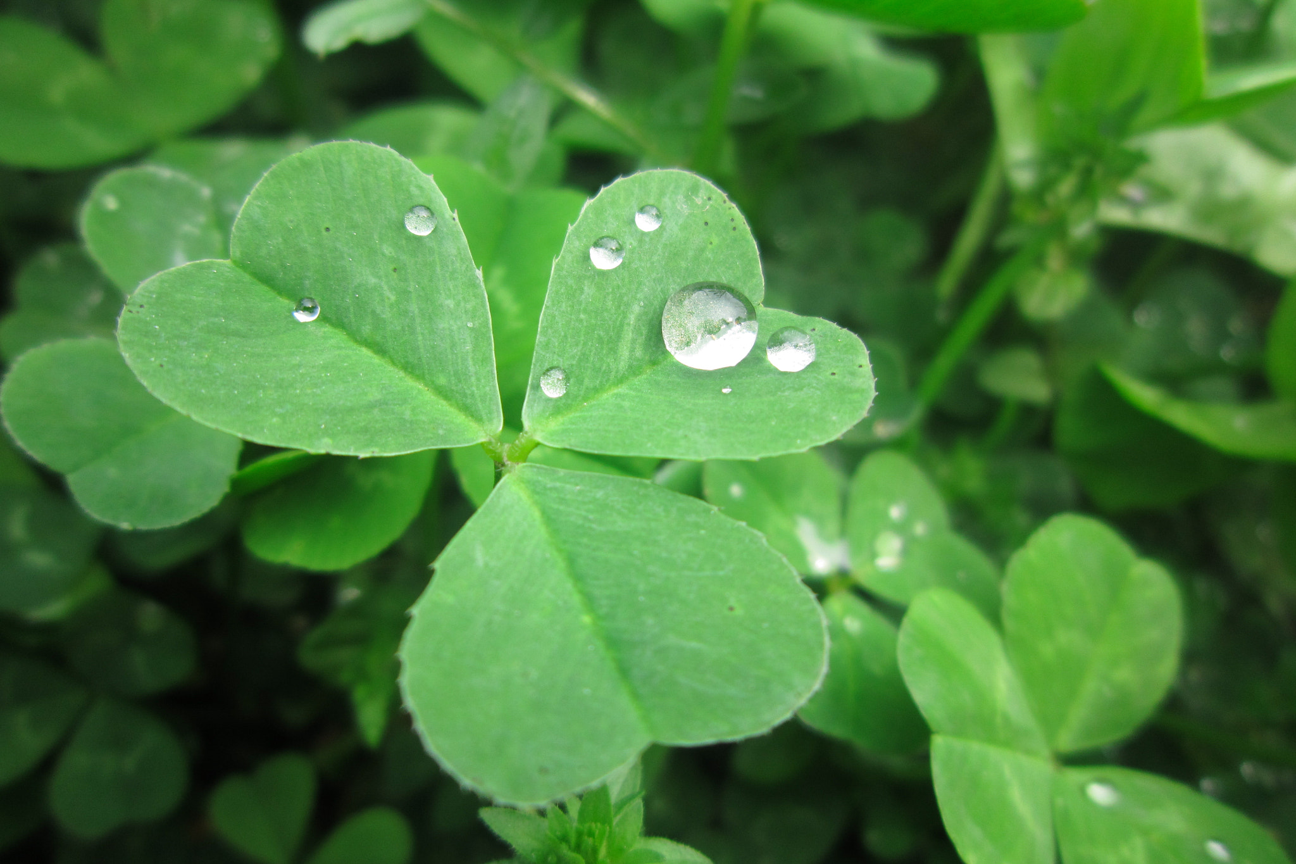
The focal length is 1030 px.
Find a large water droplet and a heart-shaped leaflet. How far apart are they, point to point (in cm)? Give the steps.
Large water droplet: at (708, 325), depth ≈ 4.6 cm
Heart-shaped leaflet: at (328, 315), depth ≈ 4.7 cm
Offset across the image ≈ 1.7 cm
Depth offset = 4.7 - 4.6 = 0.1 cm
Distance = sqrt(offset across the image^2 + depth offset^2) = sqrt(1.7^2 + 0.1^2) = 1.7 cm
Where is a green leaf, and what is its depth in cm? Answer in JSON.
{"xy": [599, 632], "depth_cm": 4.1}
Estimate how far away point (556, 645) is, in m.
0.040
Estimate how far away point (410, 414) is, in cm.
4.6
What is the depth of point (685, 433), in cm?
4.5
